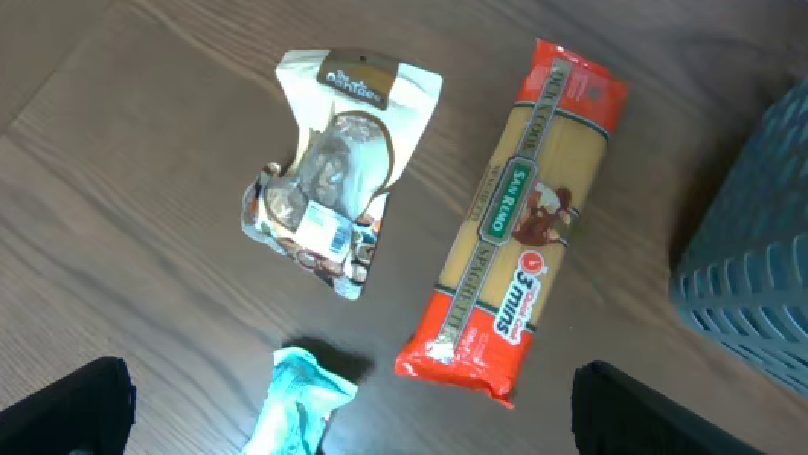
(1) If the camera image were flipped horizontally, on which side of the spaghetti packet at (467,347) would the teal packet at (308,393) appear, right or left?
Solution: right
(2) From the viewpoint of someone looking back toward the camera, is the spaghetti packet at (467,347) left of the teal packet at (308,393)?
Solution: yes
